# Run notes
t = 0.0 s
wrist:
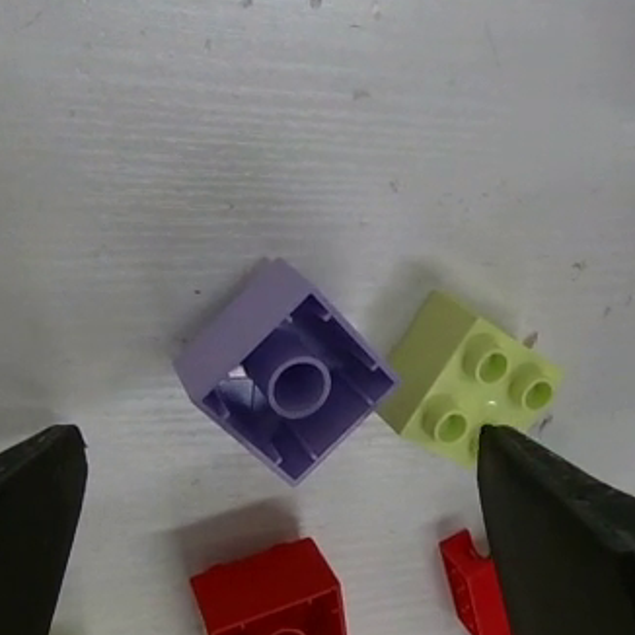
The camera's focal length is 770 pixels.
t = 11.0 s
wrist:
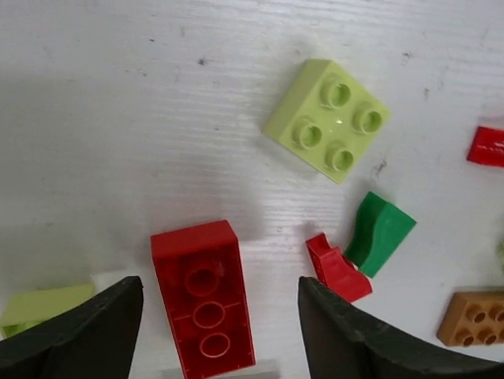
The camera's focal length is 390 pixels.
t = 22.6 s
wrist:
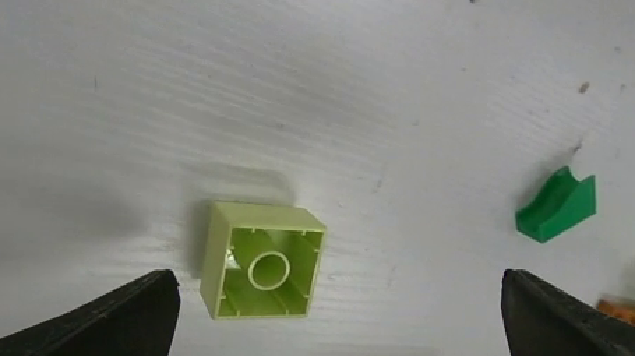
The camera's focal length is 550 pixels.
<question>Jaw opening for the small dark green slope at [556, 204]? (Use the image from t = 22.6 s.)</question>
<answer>2.1 centimetres.</answer>
